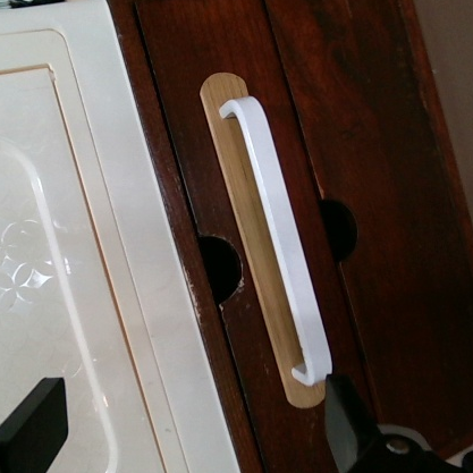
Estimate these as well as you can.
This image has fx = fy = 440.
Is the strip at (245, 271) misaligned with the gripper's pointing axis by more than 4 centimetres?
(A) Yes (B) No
(B) No
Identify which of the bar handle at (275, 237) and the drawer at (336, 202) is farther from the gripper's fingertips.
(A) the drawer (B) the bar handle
(A) the drawer
